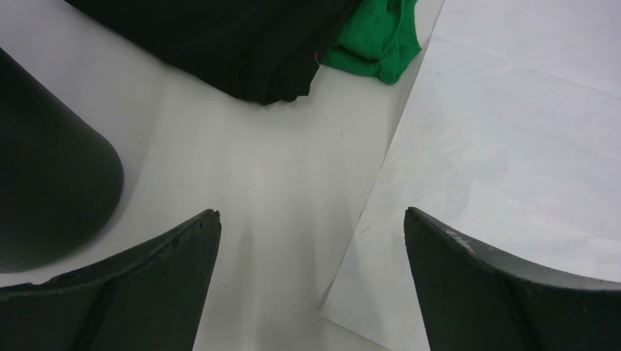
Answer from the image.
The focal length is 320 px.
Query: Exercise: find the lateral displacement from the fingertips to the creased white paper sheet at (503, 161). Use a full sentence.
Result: The lateral offset of the creased white paper sheet from the gripper fingertips is 13.8 centimeters to the right.
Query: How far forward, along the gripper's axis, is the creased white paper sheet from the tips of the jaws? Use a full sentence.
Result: The axial distance from the jaws to the creased white paper sheet is 7.1 centimeters.
